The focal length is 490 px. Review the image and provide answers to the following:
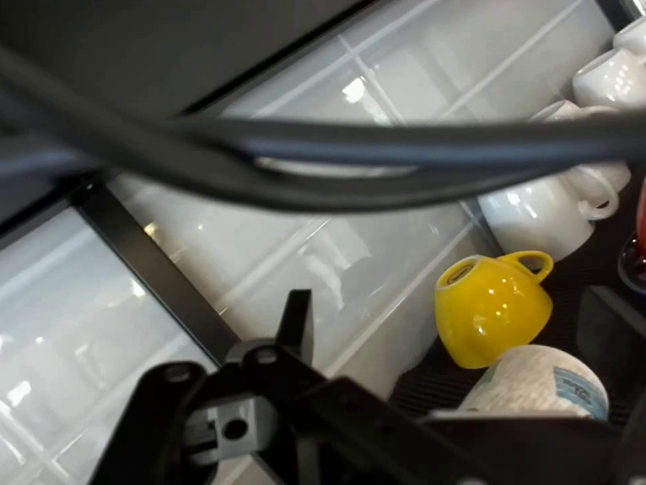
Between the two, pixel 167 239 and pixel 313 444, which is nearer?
pixel 313 444

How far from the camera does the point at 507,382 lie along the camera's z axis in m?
0.220

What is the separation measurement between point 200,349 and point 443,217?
0.261 meters

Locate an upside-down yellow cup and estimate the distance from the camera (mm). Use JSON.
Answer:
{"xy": [494, 310], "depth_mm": 361}

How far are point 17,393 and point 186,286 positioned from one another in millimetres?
129

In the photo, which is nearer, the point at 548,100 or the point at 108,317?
the point at 108,317

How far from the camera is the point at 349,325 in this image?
1.417 ft

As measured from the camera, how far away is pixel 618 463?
7.0 cm

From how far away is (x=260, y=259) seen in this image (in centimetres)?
41.5

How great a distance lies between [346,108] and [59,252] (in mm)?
271

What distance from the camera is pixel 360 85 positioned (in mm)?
482

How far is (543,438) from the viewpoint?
87 mm

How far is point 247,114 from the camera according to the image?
0.434 m

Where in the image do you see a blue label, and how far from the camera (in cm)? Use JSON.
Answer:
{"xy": [580, 392], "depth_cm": 21.3}

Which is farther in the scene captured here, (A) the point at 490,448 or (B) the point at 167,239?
(B) the point at 167,239

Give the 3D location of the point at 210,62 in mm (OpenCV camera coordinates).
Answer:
(-77, -124, 348)

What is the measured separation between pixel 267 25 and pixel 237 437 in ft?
1.043

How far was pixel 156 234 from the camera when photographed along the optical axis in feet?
1.273

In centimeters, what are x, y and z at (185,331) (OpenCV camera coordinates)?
(-10.2, 6.6, 37.4)

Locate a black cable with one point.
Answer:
[426,144]
